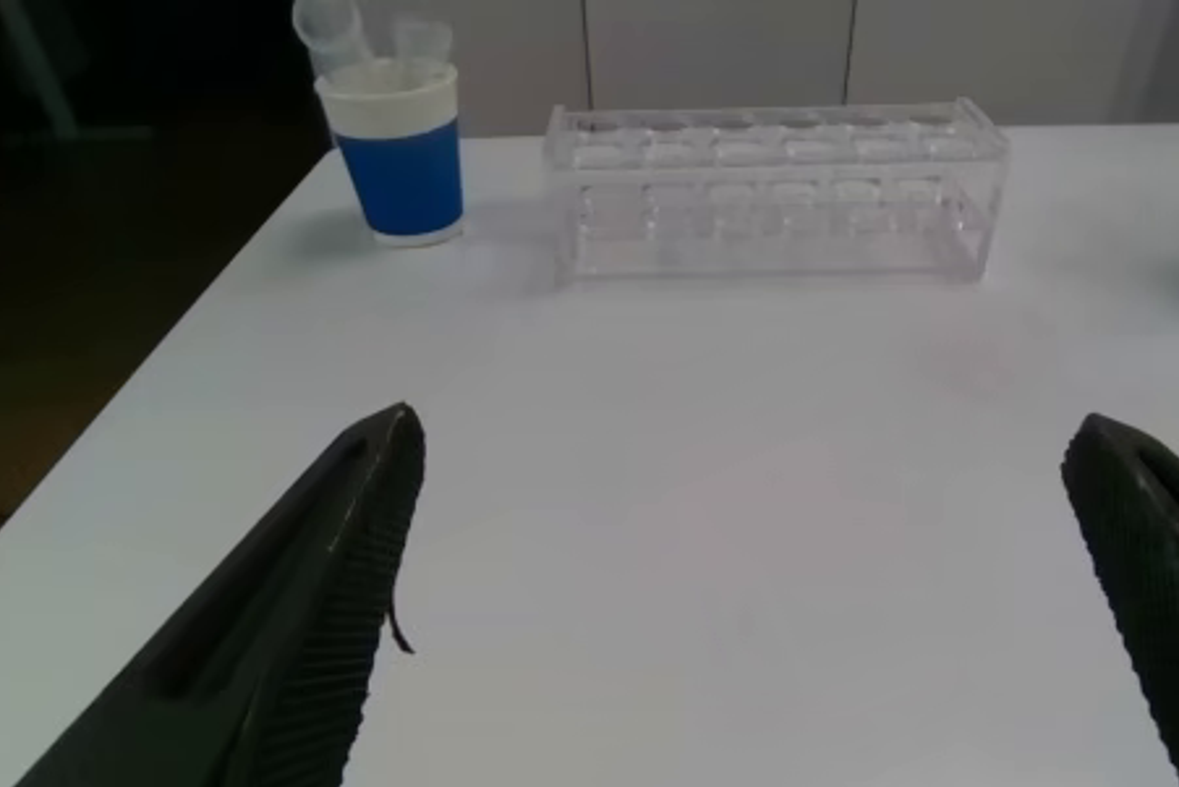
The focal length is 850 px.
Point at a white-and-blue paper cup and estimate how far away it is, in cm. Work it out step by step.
Position in the image: (393, 126)
Edge pixels: (387, 91), (400, 245)
Size in pixels = √((400 - 387)² + (245 - 91)²) = 155 px
Real size ≈ 8.9 cm
Depth = focal length · real size / size in pixels = 850 · 8.9 / 155 = 48.8 cm
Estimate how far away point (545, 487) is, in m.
0.341
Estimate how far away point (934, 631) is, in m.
0.282
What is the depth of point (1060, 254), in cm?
48.5
